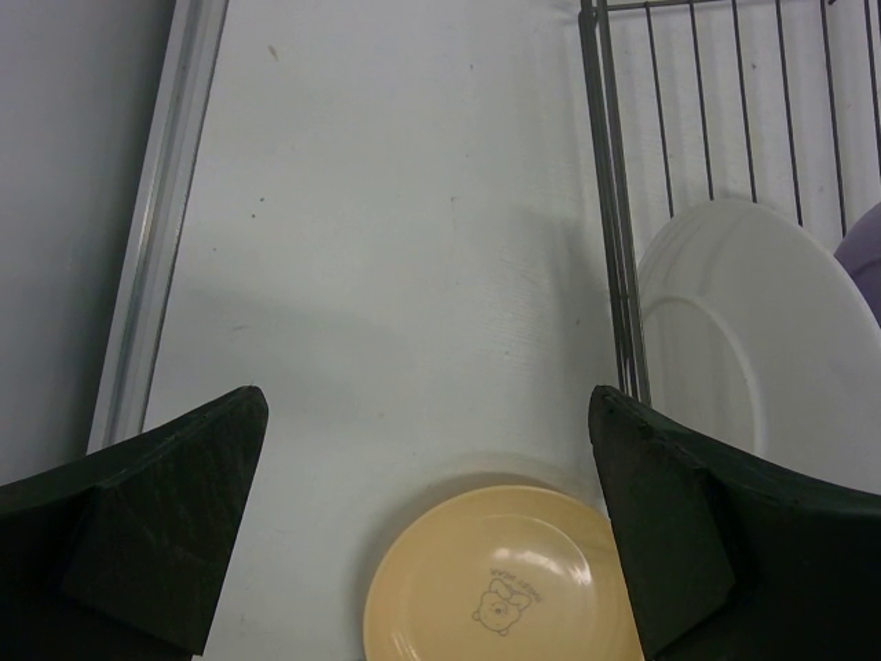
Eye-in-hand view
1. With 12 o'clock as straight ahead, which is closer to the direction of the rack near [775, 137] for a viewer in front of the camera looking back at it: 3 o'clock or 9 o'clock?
9 o'clock
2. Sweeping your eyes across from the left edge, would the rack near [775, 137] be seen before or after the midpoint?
after
